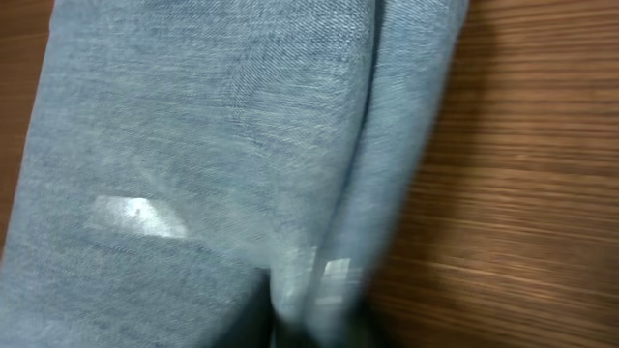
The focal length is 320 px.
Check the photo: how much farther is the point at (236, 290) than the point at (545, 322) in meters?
0.031
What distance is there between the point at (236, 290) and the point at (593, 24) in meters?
0.147
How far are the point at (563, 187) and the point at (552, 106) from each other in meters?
0.025
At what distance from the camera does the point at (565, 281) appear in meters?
0.089
